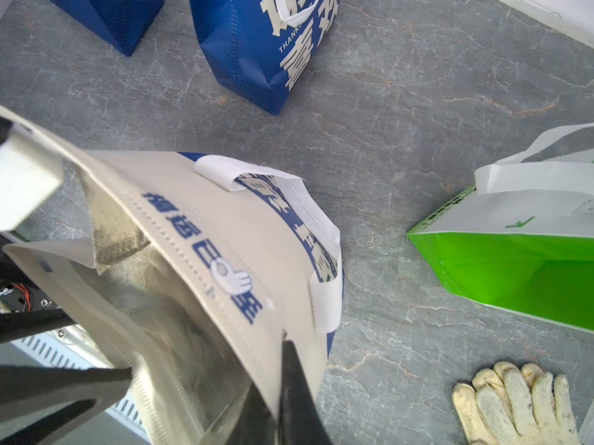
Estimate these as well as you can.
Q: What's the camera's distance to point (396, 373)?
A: approx. 15.3 inches
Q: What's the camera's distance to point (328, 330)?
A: approx. 5.5 inches
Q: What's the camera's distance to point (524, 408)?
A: approx. 14.7 inches
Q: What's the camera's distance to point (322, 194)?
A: approx. 15.7 inches
